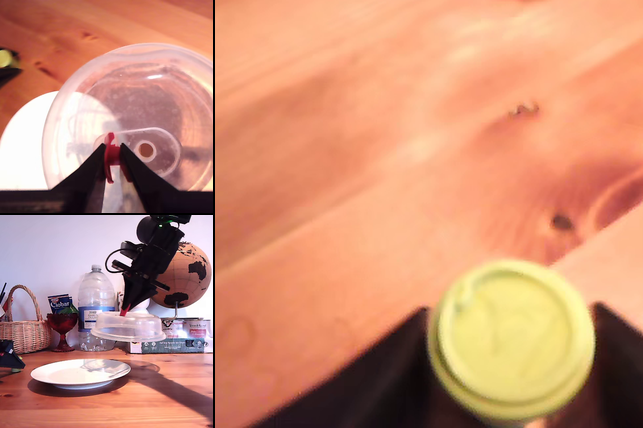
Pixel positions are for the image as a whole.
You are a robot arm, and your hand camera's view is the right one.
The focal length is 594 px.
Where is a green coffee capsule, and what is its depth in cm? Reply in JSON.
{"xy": [512, 339], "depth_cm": 10.7}
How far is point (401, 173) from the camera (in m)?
0.167
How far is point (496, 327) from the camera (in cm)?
10.7
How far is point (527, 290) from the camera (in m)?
0.113
